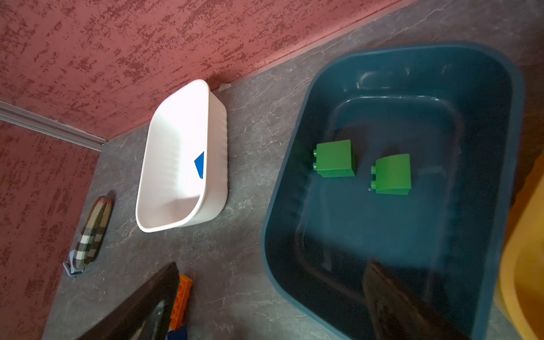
### How far must the end effector travel sideways and vertically to aim directly at the orange lego in mm?
Left by 125 millimetres and down by 197 millimetres.

### gripper has to go left to reach the green cube @ [335, 157]? (yes/no)
No.

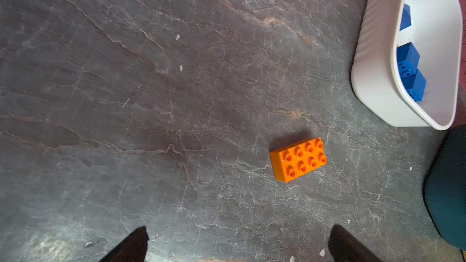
### gripper has to go left to reach the orange lego @ [298, 158]? (yes/no)
No.

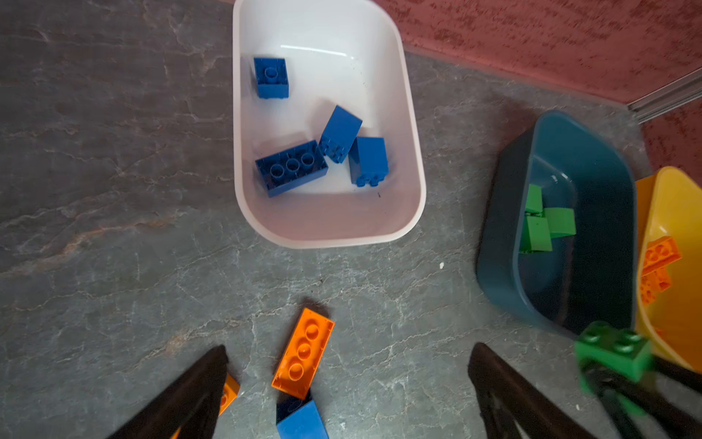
### gripper has to go left to reach the orange plate @ [308, 342]? (yes/no)
Yes.

